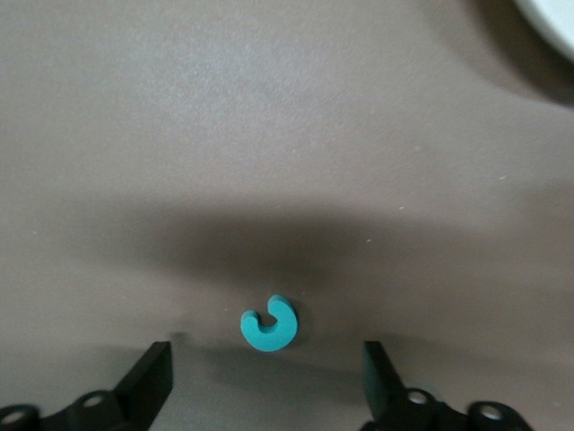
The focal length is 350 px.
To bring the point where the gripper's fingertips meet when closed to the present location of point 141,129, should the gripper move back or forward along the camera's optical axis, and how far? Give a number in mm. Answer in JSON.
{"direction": "back", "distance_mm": 20}

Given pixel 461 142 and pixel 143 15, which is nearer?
pixel 143 15

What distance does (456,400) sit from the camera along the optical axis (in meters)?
0.18

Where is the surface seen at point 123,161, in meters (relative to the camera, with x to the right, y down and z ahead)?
(-0.070, -0.024, 0.145)

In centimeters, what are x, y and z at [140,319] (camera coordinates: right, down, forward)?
(-6.9, 4.6, 15.9)

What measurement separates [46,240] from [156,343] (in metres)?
0.07

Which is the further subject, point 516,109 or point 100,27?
point 516,109

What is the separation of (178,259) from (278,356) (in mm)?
67

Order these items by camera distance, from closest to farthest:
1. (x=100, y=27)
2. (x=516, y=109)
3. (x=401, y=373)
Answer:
(x=100, y=27), (x=516, y=109), (x=401, y=373)

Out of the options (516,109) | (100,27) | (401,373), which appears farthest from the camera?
(401,373)

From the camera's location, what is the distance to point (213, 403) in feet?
0.56

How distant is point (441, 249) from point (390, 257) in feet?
0.08

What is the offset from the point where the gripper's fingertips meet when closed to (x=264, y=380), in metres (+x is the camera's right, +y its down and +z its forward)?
(-0.002, 0.017, 0.006)

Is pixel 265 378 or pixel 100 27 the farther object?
pixel 265 378

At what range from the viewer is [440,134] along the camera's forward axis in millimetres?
156

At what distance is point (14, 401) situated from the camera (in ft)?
0.53

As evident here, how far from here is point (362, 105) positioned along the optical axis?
15.1cm

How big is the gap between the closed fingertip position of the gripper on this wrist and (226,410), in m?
0.04

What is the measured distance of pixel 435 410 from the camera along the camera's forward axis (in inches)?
3.96

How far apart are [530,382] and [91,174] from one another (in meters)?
0.24

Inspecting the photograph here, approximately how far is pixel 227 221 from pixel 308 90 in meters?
0.07

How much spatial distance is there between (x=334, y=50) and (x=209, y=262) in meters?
0.11

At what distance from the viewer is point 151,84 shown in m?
0.14

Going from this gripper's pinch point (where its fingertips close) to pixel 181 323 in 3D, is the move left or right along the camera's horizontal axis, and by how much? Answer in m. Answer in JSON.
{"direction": "left", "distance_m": 0.040}

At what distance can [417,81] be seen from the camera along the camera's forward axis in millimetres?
151

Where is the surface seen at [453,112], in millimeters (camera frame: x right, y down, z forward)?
(73, -48, 155)

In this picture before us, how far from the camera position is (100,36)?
0.14m
